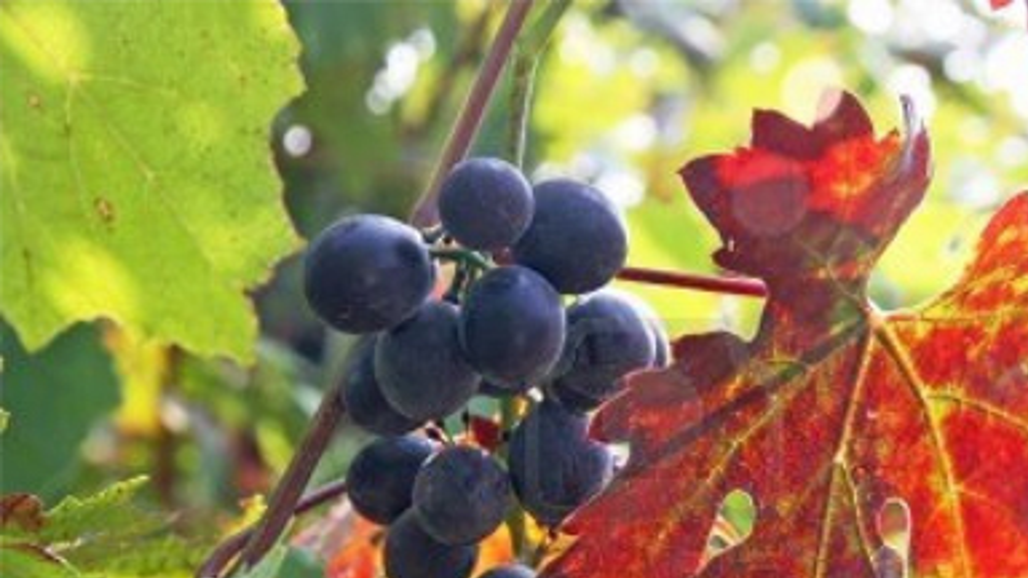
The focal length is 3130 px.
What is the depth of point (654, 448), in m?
0.408
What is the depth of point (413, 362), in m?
0.407
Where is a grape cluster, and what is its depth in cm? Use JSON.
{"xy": [467, 480], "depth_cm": 41.3}
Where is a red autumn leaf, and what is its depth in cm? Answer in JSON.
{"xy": [836, 491], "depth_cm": 42.3}
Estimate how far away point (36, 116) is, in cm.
48.6
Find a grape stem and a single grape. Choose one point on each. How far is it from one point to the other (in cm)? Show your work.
Grape stem: at (694, 282), depth ≈ 43.3 cm
Single grape: at (368, 274), depth ≈ 40.3 cm
Offset in the image plane ≈ 4.2 cm
Depth offset = 43.3 − 40.3 = 3.0 cm
Distance = √(offset in the image plane² + depth offset²) = √(4.2² + 3.0²) = 5.2 cm
